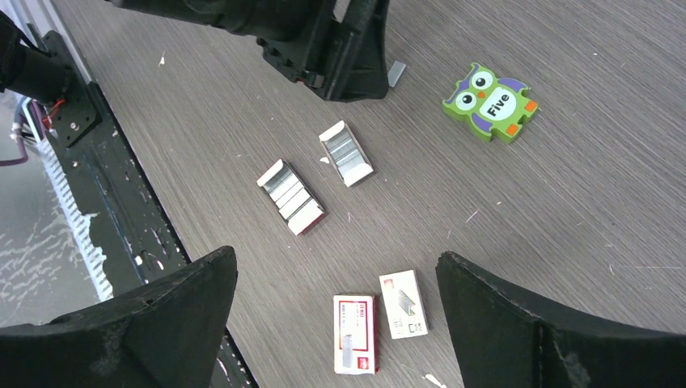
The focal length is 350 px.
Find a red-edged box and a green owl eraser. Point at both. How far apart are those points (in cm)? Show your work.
Red-edged box: pixel (356, 361), depth ≈ 31.1 cm
Green owl eraser: pixel (489, 103), depth ≈ 30.5 cm
Offset in the image plane ≈ 25.8 cm
Depth offset = 31.1 - 30.5 = 0.6 cm
Total distance = sqrt(offset in the image plane^2 + depth offset^2) = sqrt(25.8^2 + 0.6^2) = 25.8 cm
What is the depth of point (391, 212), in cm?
33.5
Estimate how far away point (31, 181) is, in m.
0.50
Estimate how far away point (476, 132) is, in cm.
31.5
